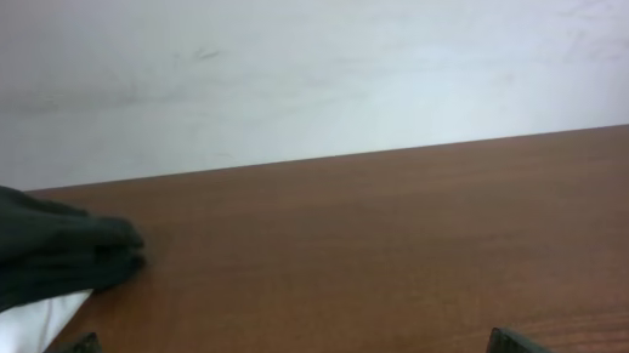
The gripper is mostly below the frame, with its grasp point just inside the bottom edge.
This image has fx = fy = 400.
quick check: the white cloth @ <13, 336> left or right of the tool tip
I'd say left.
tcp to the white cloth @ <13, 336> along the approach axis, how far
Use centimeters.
About 14.4 centimeters, forward only.
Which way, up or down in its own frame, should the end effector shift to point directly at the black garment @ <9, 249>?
The gripper should go down.
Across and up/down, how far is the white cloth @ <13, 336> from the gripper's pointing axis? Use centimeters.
The gripper should go 20.6 centimeters left and 13.5 centimeters down.
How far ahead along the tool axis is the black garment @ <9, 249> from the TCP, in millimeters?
168 millimeters in the pointing direction.
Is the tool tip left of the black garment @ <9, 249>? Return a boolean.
False
